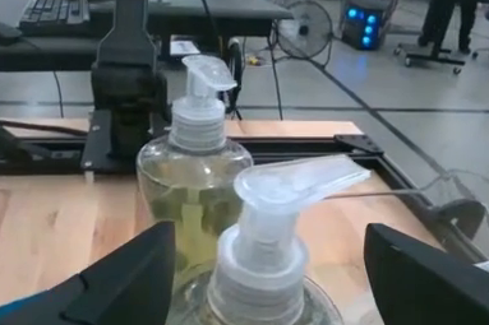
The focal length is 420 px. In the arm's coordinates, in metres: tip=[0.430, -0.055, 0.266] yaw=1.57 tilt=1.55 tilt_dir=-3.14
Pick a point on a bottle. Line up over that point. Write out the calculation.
Bottle: at (193, 161)
Spot straight below the gripper: (264, 304)
Error right in the picture ≈ -0.028 m
Error up in the picture ≈ 0.103 m
Picture right, in the arm's axes = (cos(yaw), sin(yaw)) = (cos(1.57), sin(1.57)) = (0.001, 1.000)
Picture up, in the arm's axes = (-sin(yaw), cos(yaw)) = (-1.000, 0.001)
Move = error right * picture right + error up * picture up = -0.028 * (0.001, 1.000) + 0.103 * (-1.000, 0.001) = (-0.103, -0.028) m
Goal = tip + move = (0.430, -0.055) + (-0.103, -0.028) = (0.327, -0.083) m
Distance to move = sqrt((-0.103)^2 + (-0.028)^2) = 0.107 m
Lined up before the move (within 0.02 m)? 0.107 >= 0.02, so no
